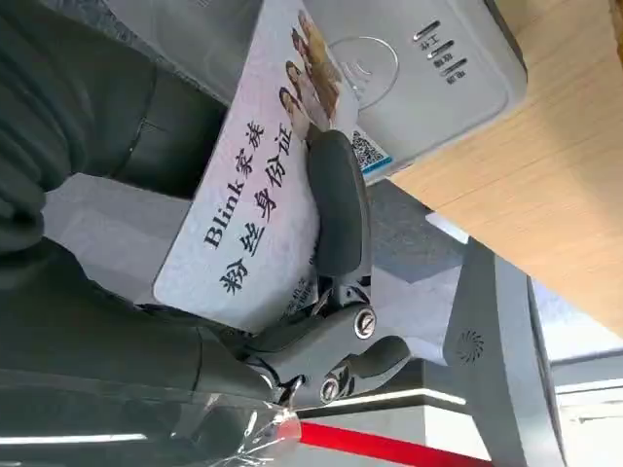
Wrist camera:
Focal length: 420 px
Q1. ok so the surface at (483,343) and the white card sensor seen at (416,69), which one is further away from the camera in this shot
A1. The surface at (483,343).

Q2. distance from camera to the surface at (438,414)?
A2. 2.88 m.

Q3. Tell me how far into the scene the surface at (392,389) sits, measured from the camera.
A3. 3.03 m.

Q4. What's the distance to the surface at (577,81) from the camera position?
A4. 0.16 m.

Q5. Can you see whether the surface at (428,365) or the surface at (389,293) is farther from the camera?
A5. The surface at (428,365).

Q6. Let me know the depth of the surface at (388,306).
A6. 2.28 m.

